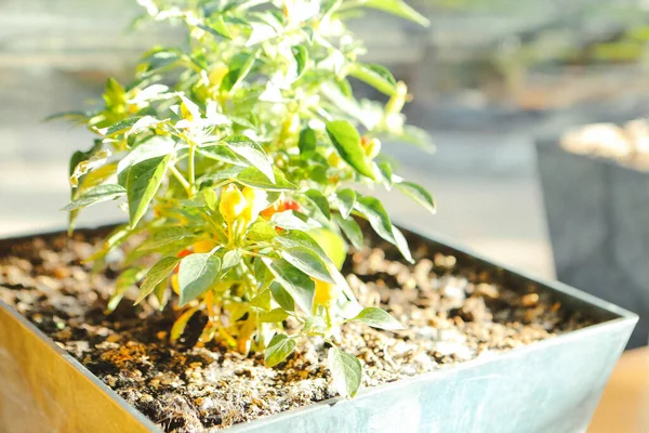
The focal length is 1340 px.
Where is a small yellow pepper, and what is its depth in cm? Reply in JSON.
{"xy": [253, 204], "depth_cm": 76.6}
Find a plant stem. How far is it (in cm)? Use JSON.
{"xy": [191, 170], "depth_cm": 78.6}
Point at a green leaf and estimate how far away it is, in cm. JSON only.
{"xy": [144, 185], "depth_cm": 73.1}
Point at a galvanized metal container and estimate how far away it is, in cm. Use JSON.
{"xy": [599, 228], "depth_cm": 158.2}
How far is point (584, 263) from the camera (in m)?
1.620
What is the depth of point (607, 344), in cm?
84.8
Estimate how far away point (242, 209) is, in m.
0.760
